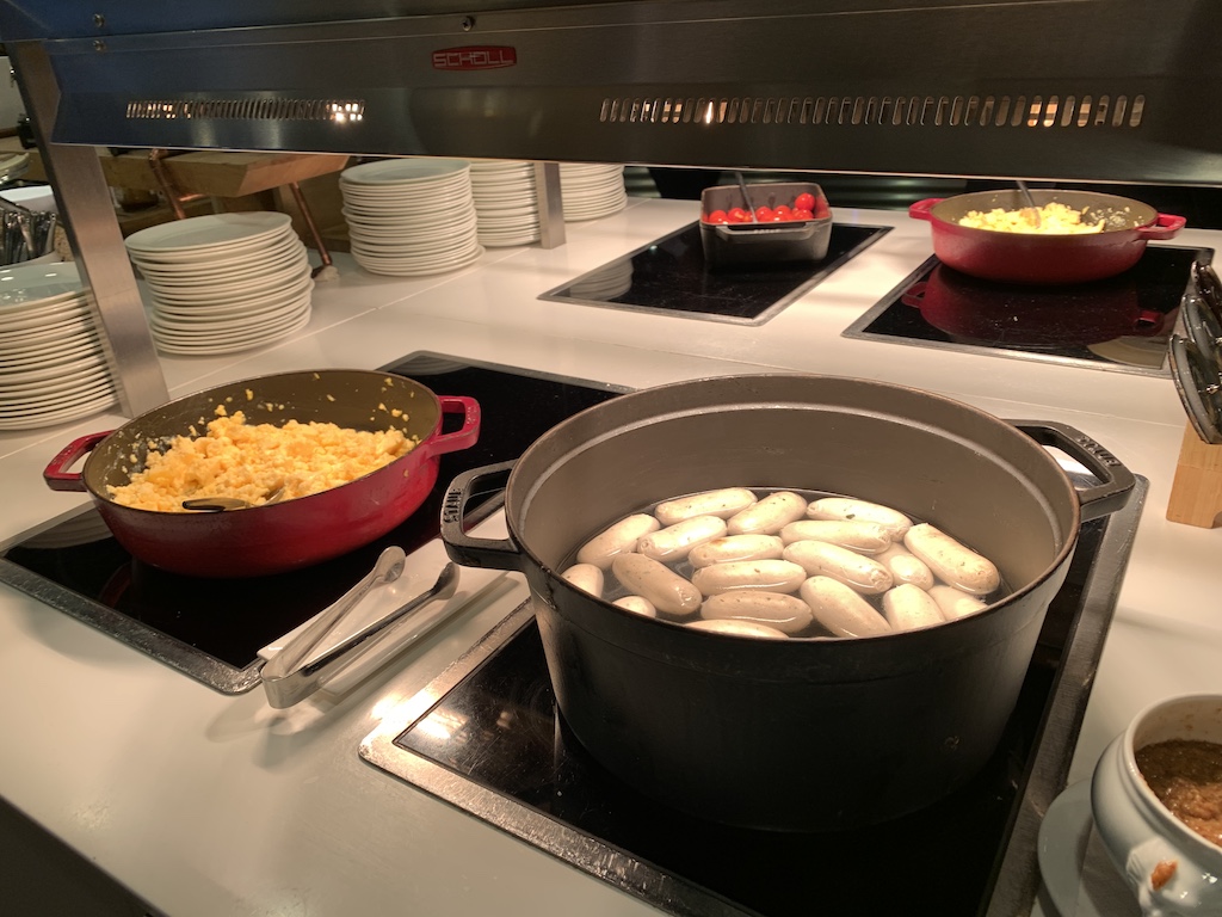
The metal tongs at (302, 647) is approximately 43 mm in width.
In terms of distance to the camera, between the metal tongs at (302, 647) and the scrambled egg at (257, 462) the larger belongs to the scrambled egg.
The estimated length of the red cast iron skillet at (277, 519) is 345 mm.
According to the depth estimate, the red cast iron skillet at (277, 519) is 925 mm from the camera.
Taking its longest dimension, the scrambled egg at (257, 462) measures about 262 mm.
